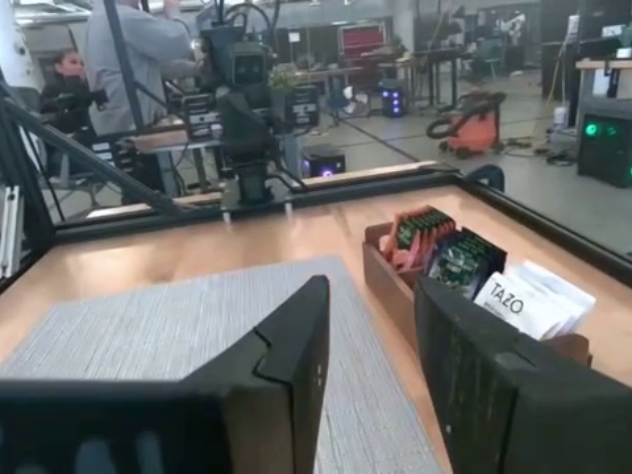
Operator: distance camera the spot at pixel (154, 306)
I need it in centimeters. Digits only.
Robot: 49.0
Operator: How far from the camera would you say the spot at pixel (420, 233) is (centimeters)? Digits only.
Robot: 41.8
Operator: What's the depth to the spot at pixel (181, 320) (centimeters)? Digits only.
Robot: 45.4
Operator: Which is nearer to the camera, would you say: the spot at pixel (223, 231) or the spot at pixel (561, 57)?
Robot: spot at pixel (223, 231)
